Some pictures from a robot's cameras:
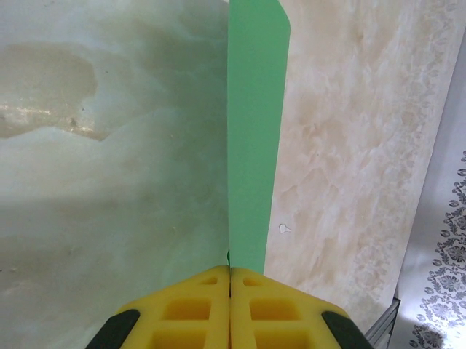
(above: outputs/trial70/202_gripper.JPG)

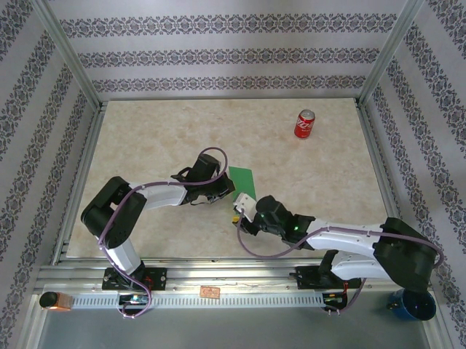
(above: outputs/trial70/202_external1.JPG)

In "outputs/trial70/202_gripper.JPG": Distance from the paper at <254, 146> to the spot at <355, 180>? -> About 17.1 centimeters, straight-line.
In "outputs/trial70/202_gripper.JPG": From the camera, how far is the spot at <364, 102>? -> That's 24.5 centimeters.
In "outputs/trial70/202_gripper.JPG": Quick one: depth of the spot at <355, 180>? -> Depth: 27.1 centimeters.
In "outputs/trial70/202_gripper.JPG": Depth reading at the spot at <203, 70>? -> 12.1 centimeters, roughly.
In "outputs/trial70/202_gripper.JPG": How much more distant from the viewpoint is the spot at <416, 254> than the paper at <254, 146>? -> By about 42.9 centimeters.
